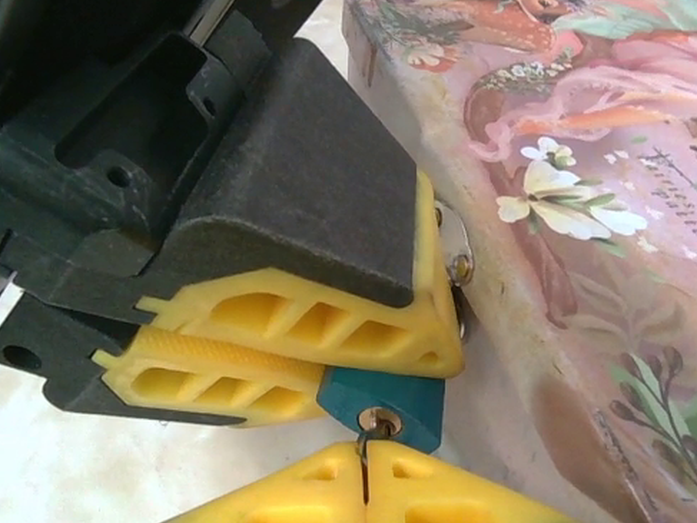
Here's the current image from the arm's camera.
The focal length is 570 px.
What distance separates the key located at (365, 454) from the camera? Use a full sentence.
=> Relative to the camera, the key located at (365, 454) sits at a depth of 85 mm.
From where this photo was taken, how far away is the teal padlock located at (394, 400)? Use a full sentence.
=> The teal padlock located at (394, 400) appears at a camera distance of 103 mm.
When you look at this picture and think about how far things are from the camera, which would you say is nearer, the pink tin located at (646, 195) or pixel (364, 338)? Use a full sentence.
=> The nearer to the camera, of the pink tin located at (646, 195) and pixel (364, 338), is pixel (364, 338).
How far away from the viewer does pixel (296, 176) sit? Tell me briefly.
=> Pixel (296, 176) sits 79 mm from the camera.
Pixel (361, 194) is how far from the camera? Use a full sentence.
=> From where the picture was taken, pixel (361, 194) is about 89 mm away.
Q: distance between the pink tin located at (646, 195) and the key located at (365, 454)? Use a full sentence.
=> The segment joining the pink tin located at (646, 195) and the key located at (365, 454) has a length of 97 mm.
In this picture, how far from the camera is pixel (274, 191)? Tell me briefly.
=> Pixel (274, 191) has a depth from the camera of 74 mm.
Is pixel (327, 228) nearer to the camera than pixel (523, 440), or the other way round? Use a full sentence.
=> Between pixel (523, 440) and pixel (327, 228), the one closer to the camera is pixel (327, 228).
